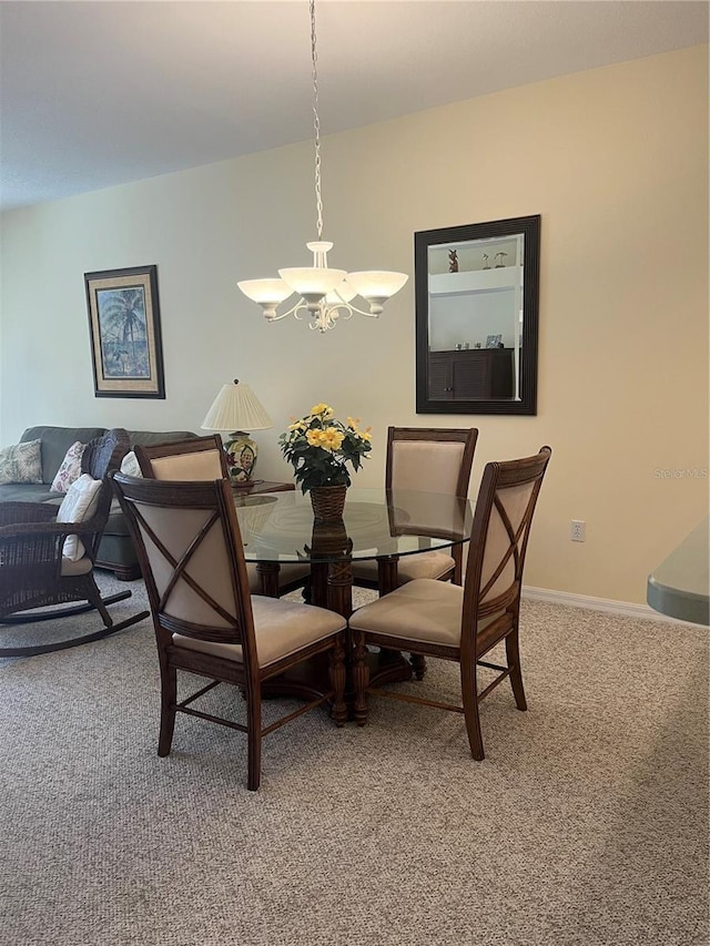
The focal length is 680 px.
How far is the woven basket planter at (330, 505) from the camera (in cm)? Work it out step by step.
Endpoints: (309, 493), (347, 493)
Real size ≈ 15.0 cm
Apparent size = 347 - 309 = 38 px
Depth = focal length × real size / apparent size = 680 × 15.0 / 38 = 268.4 cm
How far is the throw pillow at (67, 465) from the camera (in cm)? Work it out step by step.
Endpoints: (83, 443), (59, 494)
Real size ≈ 39.8 cm
Apparent size = √((83 - 59)² + (494 - 443)²) = 56 px
Depth = focal length × real size / apparent size = 680 × 39.8 / 56 = 483.3 cm
